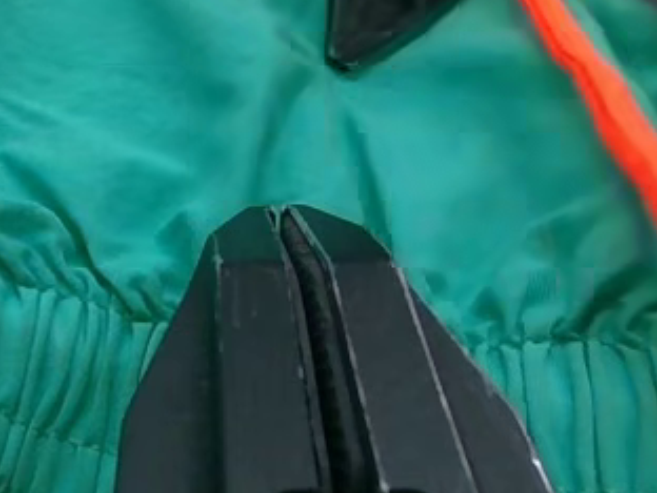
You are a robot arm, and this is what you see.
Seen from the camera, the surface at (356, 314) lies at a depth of 7.1 centimetres.
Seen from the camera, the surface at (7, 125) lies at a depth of 11.2 centimetres.
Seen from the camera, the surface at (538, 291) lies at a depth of 10.7 centimetres.
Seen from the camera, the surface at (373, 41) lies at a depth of 14.9 centimetres.
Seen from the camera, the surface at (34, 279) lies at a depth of 9.3 centimetres.
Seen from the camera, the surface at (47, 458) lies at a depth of 8.3 centimetres.
